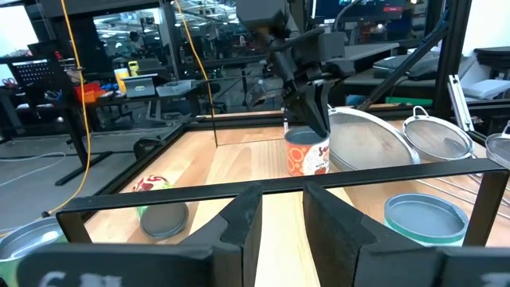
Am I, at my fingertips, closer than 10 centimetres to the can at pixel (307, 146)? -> No
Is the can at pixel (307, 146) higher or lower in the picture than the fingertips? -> Higher
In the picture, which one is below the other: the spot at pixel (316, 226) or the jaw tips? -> The spot at pixel (316, 226)
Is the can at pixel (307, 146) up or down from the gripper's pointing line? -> Down
